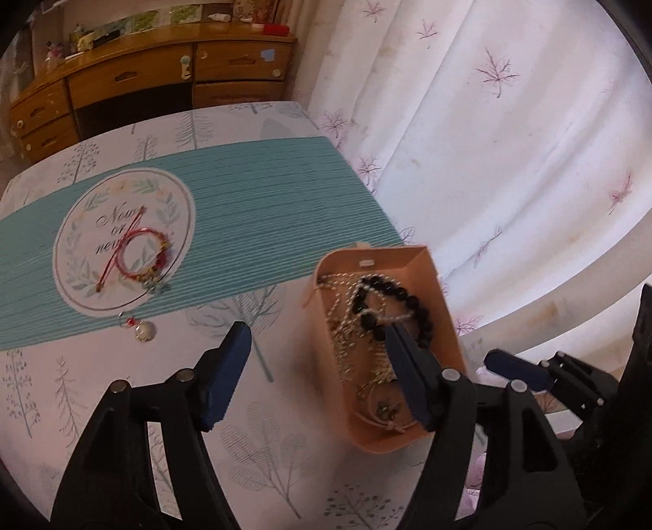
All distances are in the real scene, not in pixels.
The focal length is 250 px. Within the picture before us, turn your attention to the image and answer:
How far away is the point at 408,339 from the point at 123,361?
9.00 inches

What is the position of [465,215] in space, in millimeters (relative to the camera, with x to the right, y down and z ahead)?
(239, -66, 357)

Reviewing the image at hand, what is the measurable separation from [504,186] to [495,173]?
2.3 cm

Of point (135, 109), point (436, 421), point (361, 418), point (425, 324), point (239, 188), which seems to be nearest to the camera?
point (436, 421)

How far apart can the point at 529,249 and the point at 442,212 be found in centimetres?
17.4

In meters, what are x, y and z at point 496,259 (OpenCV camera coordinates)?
(0.242, 0.005, 0.279)

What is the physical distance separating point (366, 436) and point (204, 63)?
994 millimetres

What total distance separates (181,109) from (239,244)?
2.654ft

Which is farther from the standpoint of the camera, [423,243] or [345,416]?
[423,243]

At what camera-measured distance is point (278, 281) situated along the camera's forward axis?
24.2cm

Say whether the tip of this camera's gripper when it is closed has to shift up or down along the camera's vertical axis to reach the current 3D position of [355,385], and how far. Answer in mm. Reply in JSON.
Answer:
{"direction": "down", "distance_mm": 74}

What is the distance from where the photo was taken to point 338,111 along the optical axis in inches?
22.64

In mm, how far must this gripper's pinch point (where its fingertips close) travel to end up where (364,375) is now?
104

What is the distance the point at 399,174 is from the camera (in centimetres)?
40.3

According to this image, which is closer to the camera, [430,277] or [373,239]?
[430,277]

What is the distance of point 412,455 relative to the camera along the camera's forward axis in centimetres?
17.7

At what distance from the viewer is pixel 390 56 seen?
346 mm

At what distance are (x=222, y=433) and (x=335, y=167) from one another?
359 mm

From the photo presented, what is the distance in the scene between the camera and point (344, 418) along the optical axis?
0.149 metres

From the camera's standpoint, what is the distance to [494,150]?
0.869 ft

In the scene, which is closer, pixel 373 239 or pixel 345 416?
pixel 345 416

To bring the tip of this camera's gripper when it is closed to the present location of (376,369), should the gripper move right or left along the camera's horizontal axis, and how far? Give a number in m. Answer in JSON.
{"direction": "right", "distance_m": 0.049}

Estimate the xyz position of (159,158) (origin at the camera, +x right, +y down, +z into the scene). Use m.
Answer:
(-0.227, -0.138, 0.282)

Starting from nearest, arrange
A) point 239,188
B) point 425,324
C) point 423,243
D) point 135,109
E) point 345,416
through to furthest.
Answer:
point 345,416 → point 425,324 → point 239,188 → point 423,243 → point 135,109

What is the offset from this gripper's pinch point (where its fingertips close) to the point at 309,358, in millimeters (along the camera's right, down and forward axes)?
(-9, 57, 80)

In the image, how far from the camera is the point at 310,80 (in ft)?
1.986

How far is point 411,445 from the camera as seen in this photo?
18.3 centimetres
